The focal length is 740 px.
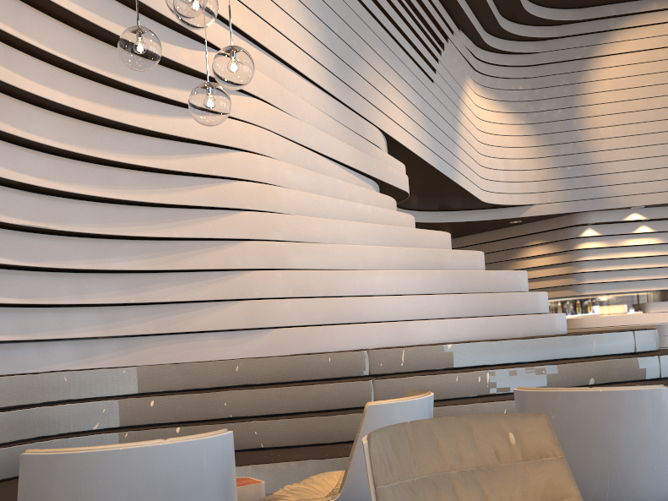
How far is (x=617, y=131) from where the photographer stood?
38.7ft

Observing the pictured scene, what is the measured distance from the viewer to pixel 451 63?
10.1 meters

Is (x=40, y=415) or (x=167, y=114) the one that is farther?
(x=167, y=114)

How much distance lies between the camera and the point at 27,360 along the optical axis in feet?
12.7

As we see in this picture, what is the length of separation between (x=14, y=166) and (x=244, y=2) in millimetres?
1938

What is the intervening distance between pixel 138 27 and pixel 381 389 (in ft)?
8.39

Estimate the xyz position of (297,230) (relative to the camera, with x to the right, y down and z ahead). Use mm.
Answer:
(-234, -127, 4805)

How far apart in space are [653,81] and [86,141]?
10.2 m

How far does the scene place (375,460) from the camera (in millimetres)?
1624

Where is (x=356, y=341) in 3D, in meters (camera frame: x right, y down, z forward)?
(0.15, 0.59, 4.77)

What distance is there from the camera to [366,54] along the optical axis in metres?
6.83

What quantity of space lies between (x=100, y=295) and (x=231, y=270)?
2.81 feet

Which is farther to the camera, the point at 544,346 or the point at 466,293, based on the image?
the point at 466,293

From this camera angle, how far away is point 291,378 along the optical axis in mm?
4499

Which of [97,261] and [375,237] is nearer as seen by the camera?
[97,261]

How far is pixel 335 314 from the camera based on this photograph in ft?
15.7

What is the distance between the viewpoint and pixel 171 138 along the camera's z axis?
421cm

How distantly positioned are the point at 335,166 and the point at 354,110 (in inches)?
32.1

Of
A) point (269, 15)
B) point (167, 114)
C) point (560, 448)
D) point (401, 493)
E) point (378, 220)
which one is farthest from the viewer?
point (378, 220)

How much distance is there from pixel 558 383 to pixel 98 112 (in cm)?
334

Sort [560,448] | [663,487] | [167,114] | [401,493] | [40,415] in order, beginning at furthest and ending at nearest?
[167,114], [40,415], [663,487], [560,448], [401,493]

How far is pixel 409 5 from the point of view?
28.7 feet

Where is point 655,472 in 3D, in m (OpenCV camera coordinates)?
(1.09, 0.75, 2.52)
